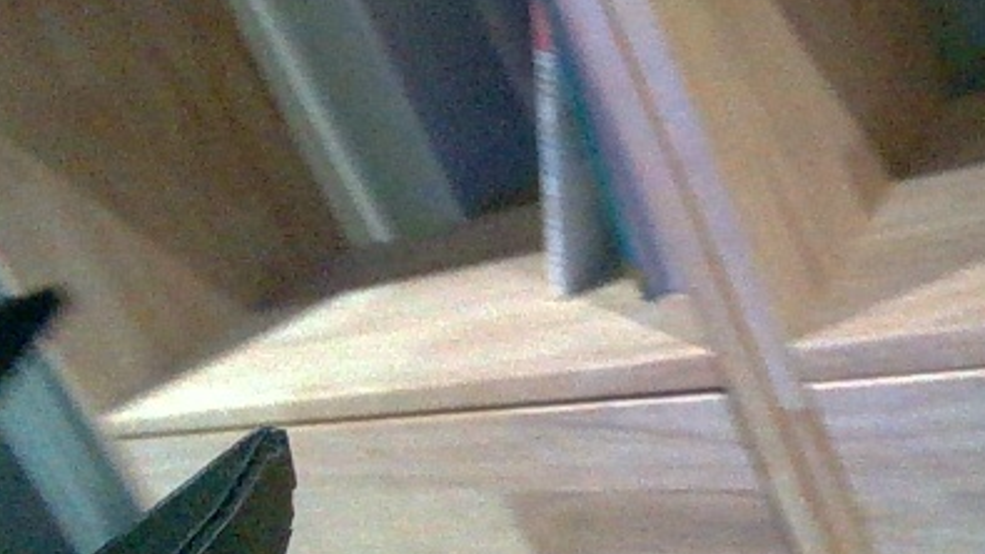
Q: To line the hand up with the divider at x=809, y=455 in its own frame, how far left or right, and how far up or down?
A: right by 7.5 cm; down by 21.6 cm
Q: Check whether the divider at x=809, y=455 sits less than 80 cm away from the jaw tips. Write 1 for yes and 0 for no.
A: 1
